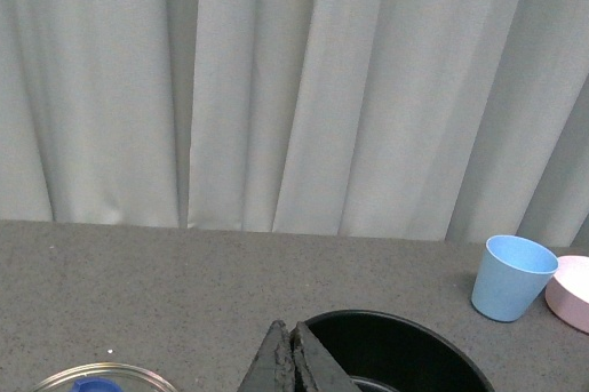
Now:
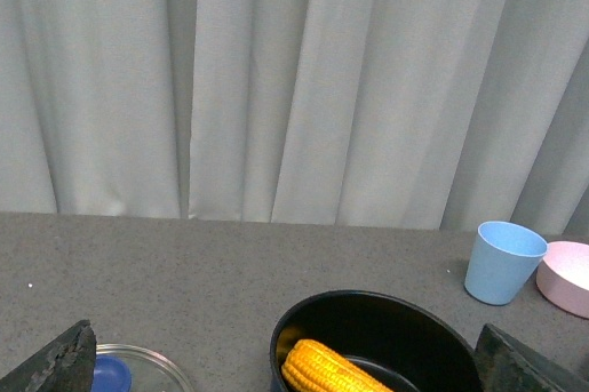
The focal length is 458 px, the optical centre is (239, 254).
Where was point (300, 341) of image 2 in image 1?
hidden
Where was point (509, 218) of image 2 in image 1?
[516, 230]
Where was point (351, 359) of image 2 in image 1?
[355, 380]
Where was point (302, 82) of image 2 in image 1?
[306, 90]
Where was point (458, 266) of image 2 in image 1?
[464, 280]
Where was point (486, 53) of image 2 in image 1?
[496, 61]
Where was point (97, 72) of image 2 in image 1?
[95, 78]
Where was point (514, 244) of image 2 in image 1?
[523, 258]
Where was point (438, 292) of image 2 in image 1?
[444, 307]
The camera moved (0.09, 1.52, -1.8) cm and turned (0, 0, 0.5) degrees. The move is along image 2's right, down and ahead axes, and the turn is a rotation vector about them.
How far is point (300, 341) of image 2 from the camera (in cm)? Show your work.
Match in image 1: hidden, so can't triangulate
Estimated depth: about 41.3 cm
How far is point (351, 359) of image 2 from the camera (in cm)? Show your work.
Match in image 1: (355, 380)
Lens distortion: small
Corrected for the turn = (355, 380) rotated by (0, 0, -0.5) degrees = (356, 379)
Shift in y = 379 - 359 = 20 px
Pixels from centre = 379 - 254 = 125 px
Depth = (focal length * move down - pixels from centre * move ahead) / shift = (458 * 1.52 - 125 * (-1.8)) / 20 = (696.16 - (-225)) / 20 = 921.16 / 20 = 46.1 cm
